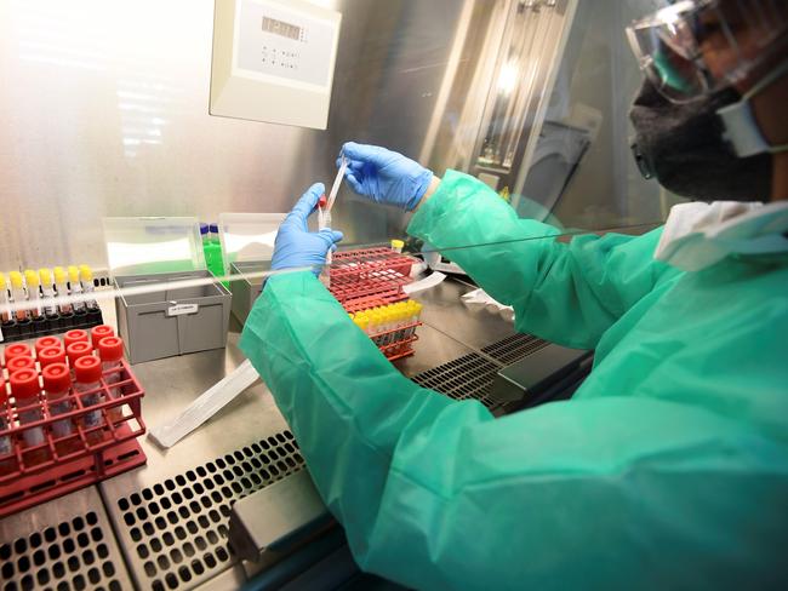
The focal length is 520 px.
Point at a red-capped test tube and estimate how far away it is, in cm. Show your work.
Pixel: (28, 407)
Endpoints: (22, 369), (38, 462)
Apparent size = sqrt((38 - 22)**2 + (462 - 369)**2) = 94 px
True size ~ 9.0 cm
Depth = focal length * true size / apparent size = 520 * 9.0 / 94 = 49.8 cm
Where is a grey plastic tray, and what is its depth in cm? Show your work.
Pixel: (165, 320)
Endpoints: (118, 321), (229, 311)
Apparent size = sqrt((229 - 118)**2 + (321 - 311)**2) = 111 px
True size ~ 15.2 cm
Depth = focal length * true size / apparent size = 520 * 15.2 / 111 = 71.2 cm
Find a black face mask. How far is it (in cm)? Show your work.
Pixel: (695, 149)
Endpoints: (632, 105), (767, 199)
Apparent size = sqrt((767 - 632)**2 + (199 - 105)**2) = 165 px
True size ~ 16.0 cm
Depth = focal length * true size / apparent size = 520 * 16.0 / 165 = 50.4 cm
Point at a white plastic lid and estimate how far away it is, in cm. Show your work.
Pixel: (153, 245)
Endpoints: (104, 244), (201, 246)
Apparent size = sqrt((201 - 104)**2 + (246 - 244)**2) = 97 px
True size ~ 14.2 cm
Depth = focal length * true size / apparent size = 520 * 14.2 / 97 = 76.1 cm
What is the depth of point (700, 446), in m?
0.38
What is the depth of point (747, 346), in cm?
42.8
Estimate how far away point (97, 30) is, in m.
0.69
